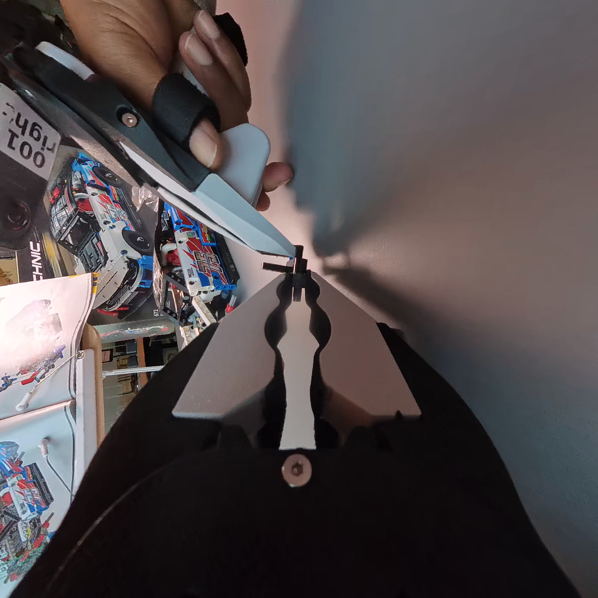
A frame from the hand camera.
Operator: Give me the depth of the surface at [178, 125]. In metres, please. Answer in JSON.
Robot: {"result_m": 0.117}
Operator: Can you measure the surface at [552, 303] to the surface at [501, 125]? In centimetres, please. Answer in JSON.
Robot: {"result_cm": 5.9}
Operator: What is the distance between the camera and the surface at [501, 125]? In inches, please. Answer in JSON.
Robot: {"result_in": 3.2}
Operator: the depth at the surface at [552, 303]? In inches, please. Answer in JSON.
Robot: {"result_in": 2.9}
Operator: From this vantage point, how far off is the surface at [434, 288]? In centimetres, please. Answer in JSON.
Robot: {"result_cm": 10.2}
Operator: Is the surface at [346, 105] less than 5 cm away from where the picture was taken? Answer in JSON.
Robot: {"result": false}
